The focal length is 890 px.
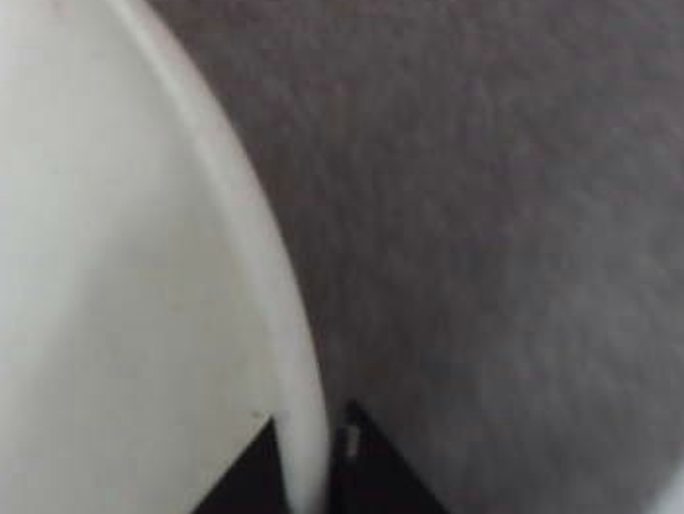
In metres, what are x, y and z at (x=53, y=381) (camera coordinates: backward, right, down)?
(-0.168, -0.054, 0.023)

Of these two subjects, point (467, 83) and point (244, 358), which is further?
point (467, 83)

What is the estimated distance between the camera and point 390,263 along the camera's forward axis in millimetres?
176

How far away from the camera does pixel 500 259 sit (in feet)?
0.56

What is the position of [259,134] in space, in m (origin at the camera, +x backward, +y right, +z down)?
(-0.181, -0.017, -0.025)

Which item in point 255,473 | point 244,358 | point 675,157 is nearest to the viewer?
point 255,473

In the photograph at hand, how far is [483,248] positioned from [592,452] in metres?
0.04

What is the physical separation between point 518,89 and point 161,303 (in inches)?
3.06

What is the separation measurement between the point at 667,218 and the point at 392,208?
0.165 feet

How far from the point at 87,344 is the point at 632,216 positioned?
0.10 m

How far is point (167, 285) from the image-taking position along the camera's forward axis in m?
0.15

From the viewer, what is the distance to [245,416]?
5.41 inches

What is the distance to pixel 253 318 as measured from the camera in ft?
0.44

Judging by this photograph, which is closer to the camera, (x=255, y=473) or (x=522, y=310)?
(x=255, y=473)

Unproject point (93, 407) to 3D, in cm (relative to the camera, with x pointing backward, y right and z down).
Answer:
(-16.1, -4.5, 2.7)

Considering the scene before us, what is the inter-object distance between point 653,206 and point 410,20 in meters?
0.06

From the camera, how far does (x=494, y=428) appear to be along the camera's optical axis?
0.17 meters

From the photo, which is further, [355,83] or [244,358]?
[355,83]

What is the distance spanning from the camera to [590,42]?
0.542 ft

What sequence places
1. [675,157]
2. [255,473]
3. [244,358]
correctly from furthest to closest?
1. [675,157]
2. [244,358]
3. [255,473]

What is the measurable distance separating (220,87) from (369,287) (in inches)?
2.05

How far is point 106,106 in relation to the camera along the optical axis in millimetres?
150

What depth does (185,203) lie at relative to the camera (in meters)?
0.14
